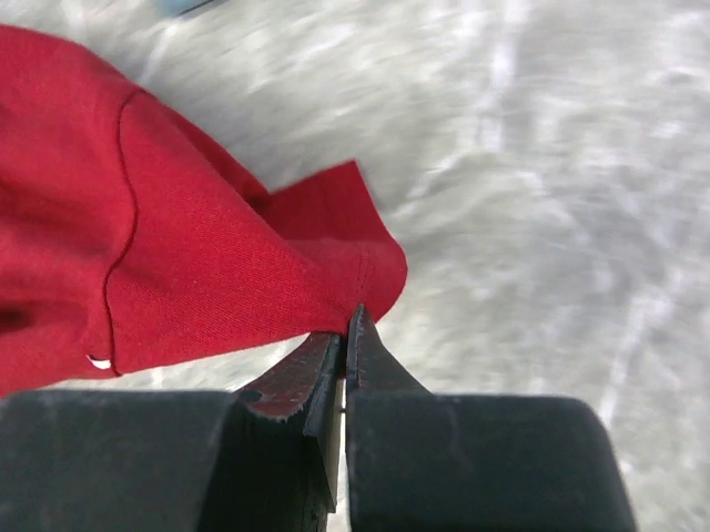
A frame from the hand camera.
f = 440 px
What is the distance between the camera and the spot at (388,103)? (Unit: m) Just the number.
0.258

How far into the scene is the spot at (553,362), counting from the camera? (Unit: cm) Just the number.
25.8

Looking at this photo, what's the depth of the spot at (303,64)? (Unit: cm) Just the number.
26.0

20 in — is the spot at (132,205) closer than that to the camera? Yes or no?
Yes

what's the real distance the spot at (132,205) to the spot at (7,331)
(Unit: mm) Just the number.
112

